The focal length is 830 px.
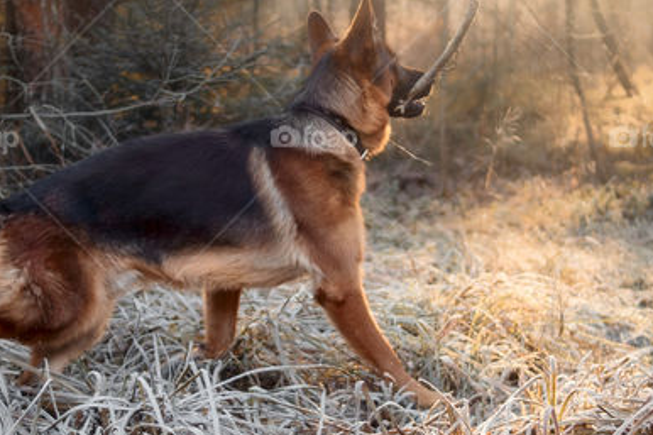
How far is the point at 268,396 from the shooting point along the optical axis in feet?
12.3

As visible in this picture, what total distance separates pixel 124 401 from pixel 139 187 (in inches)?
37.2

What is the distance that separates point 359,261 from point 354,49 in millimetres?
1004

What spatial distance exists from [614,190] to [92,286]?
6853mm

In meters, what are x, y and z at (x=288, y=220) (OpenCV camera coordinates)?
(-0.18, 0.01, 3.84)

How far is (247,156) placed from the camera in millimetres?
3916

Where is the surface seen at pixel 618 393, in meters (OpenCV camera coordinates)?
(1.18, 0.71, 3.51)

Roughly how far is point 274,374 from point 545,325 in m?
1.57

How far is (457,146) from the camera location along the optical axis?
11.3 meters

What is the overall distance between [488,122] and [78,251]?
8.63 meters

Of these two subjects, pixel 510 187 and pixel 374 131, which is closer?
pixel 374 131

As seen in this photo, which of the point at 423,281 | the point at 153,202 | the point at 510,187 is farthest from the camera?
the point at 510,187

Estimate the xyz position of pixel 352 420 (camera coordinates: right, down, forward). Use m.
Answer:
(0.11, 0.88, 3.70)

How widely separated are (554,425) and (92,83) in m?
5.45

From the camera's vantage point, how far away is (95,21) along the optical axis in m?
7.69

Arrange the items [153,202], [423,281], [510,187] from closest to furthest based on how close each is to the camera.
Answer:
[153,202], [423,281], [510,187]

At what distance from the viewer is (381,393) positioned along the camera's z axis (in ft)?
13.1

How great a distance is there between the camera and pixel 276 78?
7.91m

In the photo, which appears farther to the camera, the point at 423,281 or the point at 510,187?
the point at 510,187

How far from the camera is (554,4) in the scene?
50.0 feet

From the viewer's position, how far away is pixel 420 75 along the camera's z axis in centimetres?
412

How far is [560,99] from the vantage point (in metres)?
12.3

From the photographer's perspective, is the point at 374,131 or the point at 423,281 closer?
the point at 374,131
